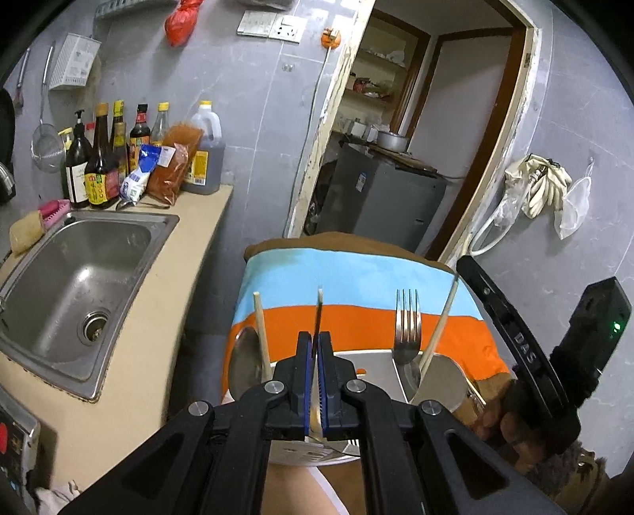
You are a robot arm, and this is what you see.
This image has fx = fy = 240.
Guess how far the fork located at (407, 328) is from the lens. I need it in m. 0.187 m.
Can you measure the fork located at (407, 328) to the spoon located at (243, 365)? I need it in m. 0.136 m.
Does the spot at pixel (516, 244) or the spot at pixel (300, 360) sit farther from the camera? The spot at pixel (516, 244).
